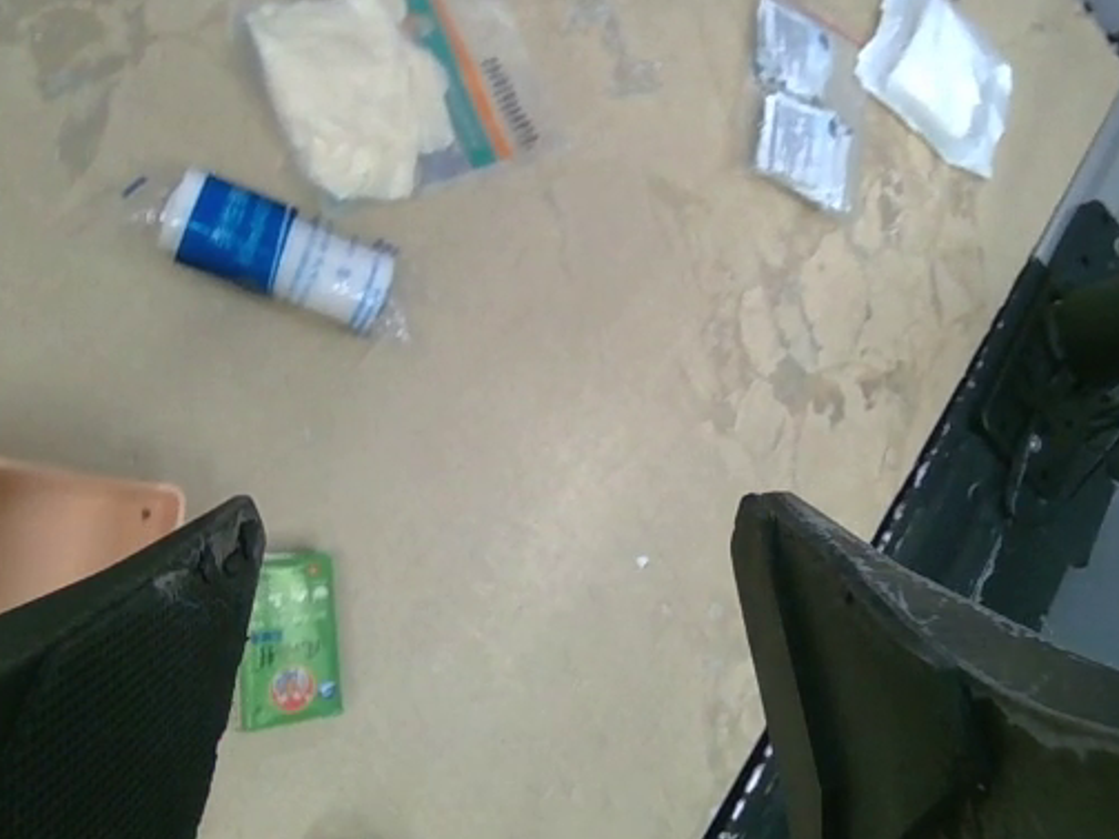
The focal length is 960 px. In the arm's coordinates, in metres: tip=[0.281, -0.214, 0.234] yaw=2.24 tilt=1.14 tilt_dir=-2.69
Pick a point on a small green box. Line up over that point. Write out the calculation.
Small green box: pixel (287, 669)
Where the gripper would land: (272, 564)
Offset right in the picture ≈ 0.005 m
Offset up in the picture ≈ -0.036 m
Picture right, in the arm's axes = (cos(yaw), sin(yaw)) = (cos(2.24), sin(2.24)) = (-0.620, 0.784)
Picture up, in the arm's axes = (-sin(yaw), cos(yaw)) = (-0.784, -0.620)
Move = offset right × picture right + offset up × picture up = 0.005 × (-0.620, 0.784) + (-0.036) × (-0.784, -0.620) = (0.025, 0.026) m
Goal = tip + move = (0.281, -0.214) + (0.025, 0.026) = (0.306, -0.188) m
Distance to move = √(0.025² + 0.026²) = 0.036 m
Already lined up (within 0.02 m)? 0.036 ≥ 0.02, so no
